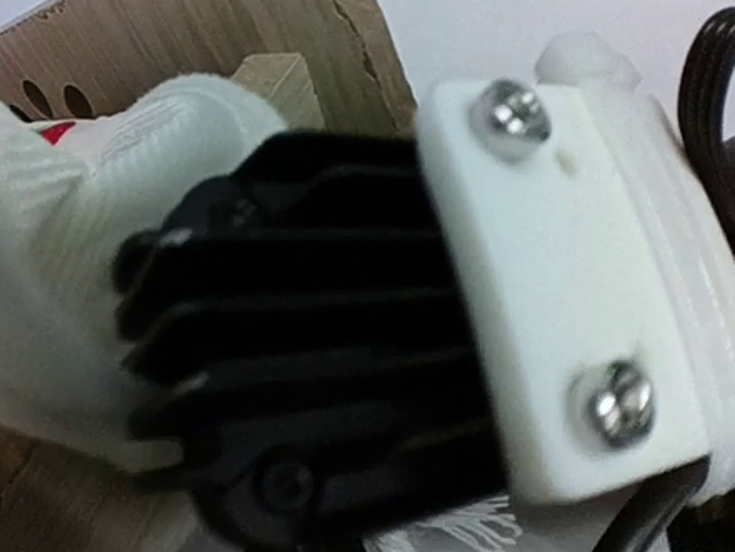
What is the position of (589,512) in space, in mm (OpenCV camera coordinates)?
(63, 66, 143)

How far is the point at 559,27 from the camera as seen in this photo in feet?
1.01

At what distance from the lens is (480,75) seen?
30.0cm

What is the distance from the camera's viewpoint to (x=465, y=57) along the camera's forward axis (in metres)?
0.32

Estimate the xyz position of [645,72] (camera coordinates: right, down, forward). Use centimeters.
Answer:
(14.4, -9.9, 25.3)

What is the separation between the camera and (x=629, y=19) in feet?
0.95

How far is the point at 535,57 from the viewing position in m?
0.29

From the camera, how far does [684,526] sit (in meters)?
0.09

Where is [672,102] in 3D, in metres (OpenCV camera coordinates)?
(0.145, -0.077, 0.233)

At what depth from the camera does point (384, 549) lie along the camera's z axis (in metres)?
0.15

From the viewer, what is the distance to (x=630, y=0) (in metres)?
0.30

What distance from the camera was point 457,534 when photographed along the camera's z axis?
151 mm
